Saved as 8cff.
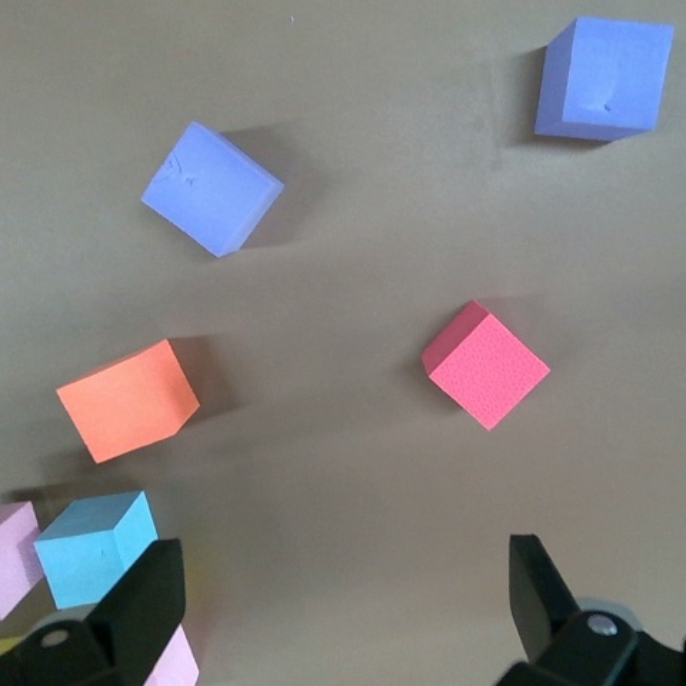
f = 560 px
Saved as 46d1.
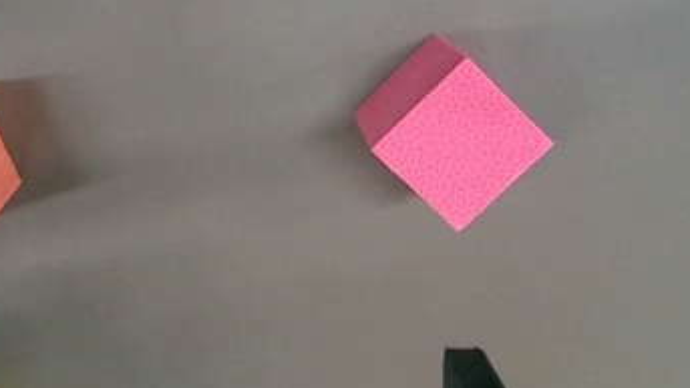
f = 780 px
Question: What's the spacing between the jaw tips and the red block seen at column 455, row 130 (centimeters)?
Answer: around 21.4 centimeters

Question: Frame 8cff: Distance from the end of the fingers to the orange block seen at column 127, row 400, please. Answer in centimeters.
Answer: around 27.2 centimeters

